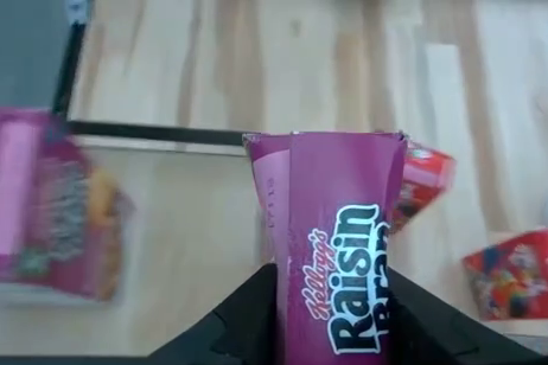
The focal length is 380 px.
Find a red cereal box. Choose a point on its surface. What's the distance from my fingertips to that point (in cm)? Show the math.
Where the fingertips would meet: pixel (321, 280), depth: about 10.9 cm
Red cereal box: pixel (529, 274), depth: about 33.5 cm
Ahead = object depth - fingertip depth = 33.5 - 10.9 = 22.6 cm
Right of the fingertips: about 20.5 cm
Down from the fingertips: about 3.4 cm
Total distance = sqrt(ahead^2 + right^2 + down^2) = sqrt(22.6^2 + 20.5^2 + 3.4^2) = 30.7 cm
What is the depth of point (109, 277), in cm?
23.9
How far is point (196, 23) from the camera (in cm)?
51.1
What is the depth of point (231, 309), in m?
0.07
